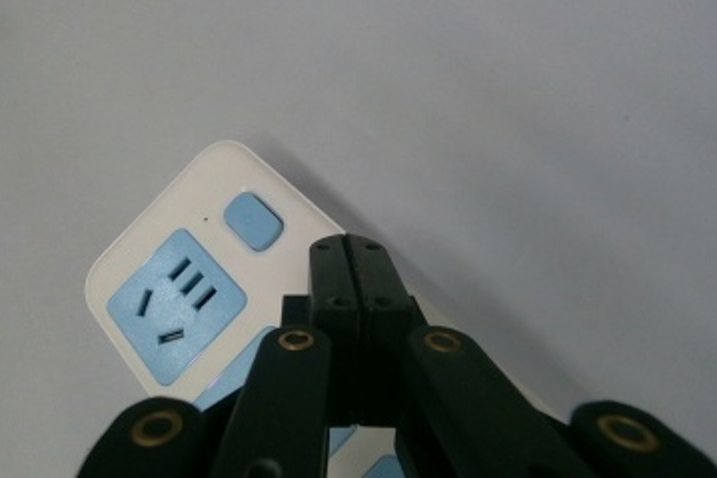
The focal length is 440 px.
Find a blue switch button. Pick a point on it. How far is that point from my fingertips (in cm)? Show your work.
Where the fingertips would meet: pixel (333, 263), depth: about 11.2 cm
Blue switch button: pixel (252, 221), depth: about 12.5 cm
Forward = object depth - fingertip depth = 12.5 - 11.2 = 1.3 cm
Right of the fingertips: about -2.2 cm
Down from the fingertips: about -1.1 cm
Distance = sqrt(forward^2 + right^2 + down^2) = sqrt(1.3^2 + (-2.2)^2 + (-1.1)^2) = 2.8 cm
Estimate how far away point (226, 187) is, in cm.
13.2
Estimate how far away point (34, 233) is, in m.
0.187
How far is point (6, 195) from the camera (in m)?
0.199
